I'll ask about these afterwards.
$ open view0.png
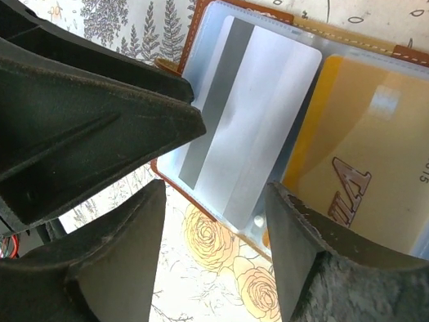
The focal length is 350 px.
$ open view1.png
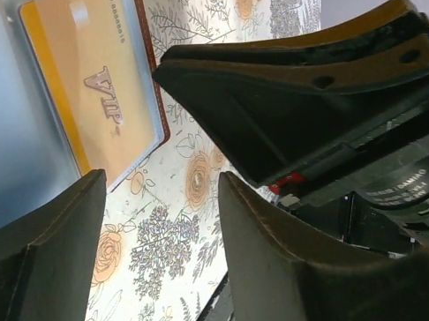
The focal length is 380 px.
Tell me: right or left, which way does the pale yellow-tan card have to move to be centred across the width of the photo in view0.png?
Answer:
left
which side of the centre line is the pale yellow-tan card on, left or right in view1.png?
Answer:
left
